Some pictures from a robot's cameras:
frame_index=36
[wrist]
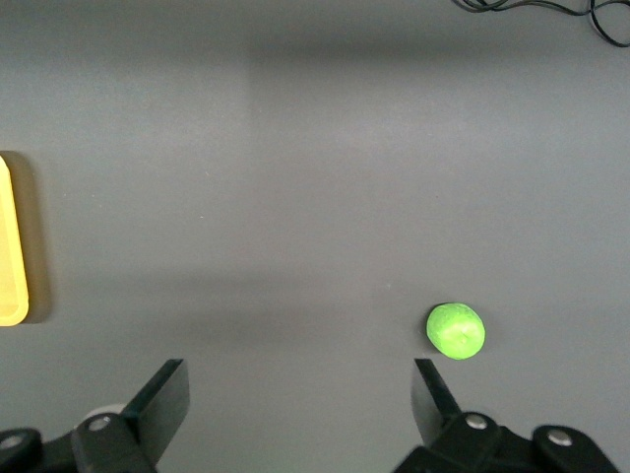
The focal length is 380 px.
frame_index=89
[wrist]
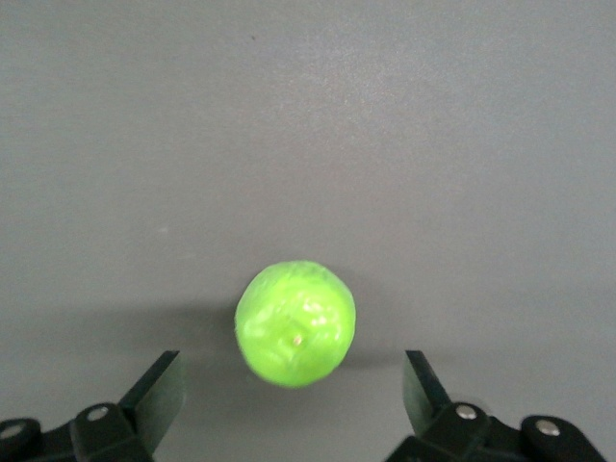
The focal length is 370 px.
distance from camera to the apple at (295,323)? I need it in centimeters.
Close to 20.0 centimeters.

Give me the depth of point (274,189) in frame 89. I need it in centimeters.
That's 26.4 centimeters.

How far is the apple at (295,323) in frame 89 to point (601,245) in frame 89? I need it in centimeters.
That's roughly 25.3 centimeters.

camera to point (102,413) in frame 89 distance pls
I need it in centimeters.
Depth: 10.6 centimeters.

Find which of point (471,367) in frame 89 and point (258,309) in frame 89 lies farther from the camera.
Point (471,367) in frame 89 is deeper.

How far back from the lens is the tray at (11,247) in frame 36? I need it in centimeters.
54.8 centimeters or so.

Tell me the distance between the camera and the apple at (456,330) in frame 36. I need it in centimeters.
50.4 centimeters.

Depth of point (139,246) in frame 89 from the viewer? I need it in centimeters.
Around 26.0 centimeters.

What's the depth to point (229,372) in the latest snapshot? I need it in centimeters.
It's about 27.2 centimeters away.

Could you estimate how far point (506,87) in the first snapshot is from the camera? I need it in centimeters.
About 51.7 centimeters from the camera.

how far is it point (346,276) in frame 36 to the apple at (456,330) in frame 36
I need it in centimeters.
The distance is about 16.9 centimeters.

